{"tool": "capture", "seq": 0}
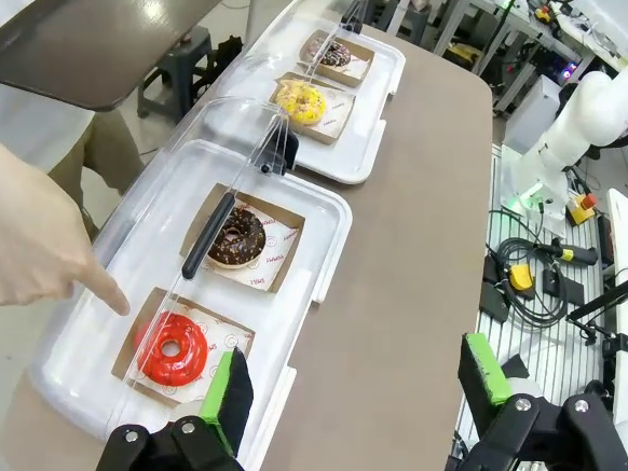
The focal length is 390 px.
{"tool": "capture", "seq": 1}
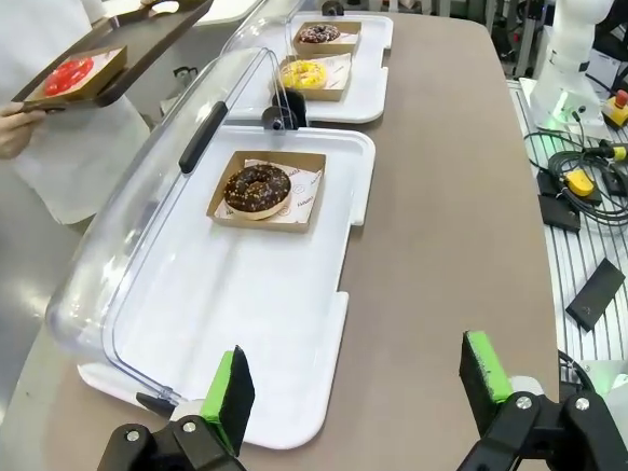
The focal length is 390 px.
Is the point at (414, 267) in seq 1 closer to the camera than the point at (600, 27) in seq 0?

yes

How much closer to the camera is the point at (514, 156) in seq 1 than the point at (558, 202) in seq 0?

15.9 in

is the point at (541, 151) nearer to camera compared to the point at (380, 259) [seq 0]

no

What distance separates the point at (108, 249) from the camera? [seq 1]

around 13.0 in

